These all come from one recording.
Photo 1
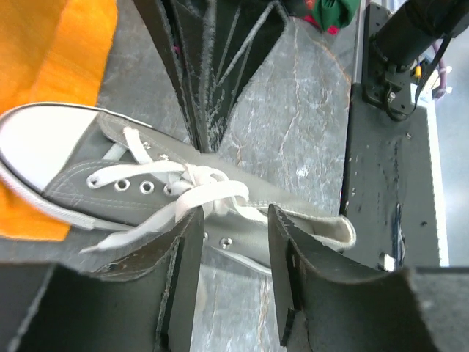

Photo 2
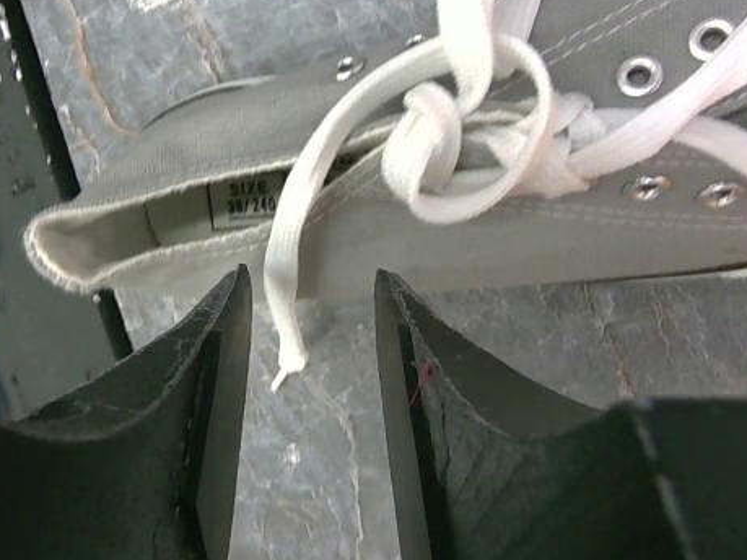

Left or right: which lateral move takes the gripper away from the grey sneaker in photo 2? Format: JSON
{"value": "left"}
